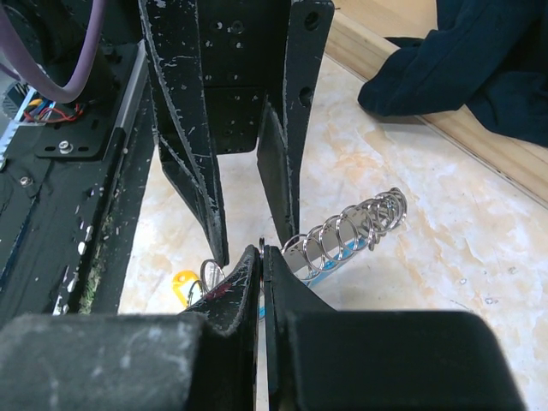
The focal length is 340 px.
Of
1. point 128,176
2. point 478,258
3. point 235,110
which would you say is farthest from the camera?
point 128,176

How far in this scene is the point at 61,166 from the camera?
0.344 metres

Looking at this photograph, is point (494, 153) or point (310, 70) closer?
point (310, 70)

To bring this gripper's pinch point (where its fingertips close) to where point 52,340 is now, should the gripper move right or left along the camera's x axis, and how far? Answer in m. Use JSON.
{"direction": "left", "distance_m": 0.018}

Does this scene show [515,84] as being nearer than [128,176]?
Yes

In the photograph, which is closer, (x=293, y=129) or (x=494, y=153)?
(x=293, y=129)

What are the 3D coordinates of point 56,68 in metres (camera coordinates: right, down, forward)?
(-0.214, -0.137, 0.326)

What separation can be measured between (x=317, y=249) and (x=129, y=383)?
143 millimetres

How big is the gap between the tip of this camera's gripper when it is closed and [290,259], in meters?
0.021

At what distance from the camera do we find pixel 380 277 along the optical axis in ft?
0.942

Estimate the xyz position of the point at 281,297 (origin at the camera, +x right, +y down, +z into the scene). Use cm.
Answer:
(0.2, 2.3, 8.8)

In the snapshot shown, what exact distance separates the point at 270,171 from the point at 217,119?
0.140 feet

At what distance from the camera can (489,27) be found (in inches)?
11.97

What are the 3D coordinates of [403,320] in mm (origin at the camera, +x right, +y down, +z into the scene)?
(13, 11, 34)

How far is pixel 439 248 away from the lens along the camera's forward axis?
11.81 inches

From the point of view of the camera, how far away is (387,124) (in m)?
0.375

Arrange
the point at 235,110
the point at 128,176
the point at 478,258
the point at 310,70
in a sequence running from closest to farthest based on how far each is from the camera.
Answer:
the point at 310,70 → the point at 235,110 → the point at 478,258 → the point at 128,176

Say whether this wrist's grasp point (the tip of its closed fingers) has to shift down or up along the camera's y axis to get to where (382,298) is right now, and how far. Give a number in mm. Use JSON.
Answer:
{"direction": "down", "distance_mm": 55}

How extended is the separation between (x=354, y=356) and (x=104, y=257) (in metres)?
0.331

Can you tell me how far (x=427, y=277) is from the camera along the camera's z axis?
28.7 centimetres

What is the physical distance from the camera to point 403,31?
453 millimetres

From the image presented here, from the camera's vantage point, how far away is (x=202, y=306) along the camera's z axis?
0.083 metres

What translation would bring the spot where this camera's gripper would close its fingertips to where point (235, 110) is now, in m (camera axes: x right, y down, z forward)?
(-0.018, -0.075, 0.040)

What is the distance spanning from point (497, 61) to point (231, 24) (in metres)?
0.277

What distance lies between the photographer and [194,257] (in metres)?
0.298

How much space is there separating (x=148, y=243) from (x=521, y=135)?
34.7 centimetres

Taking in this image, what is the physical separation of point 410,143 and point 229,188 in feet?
0.656
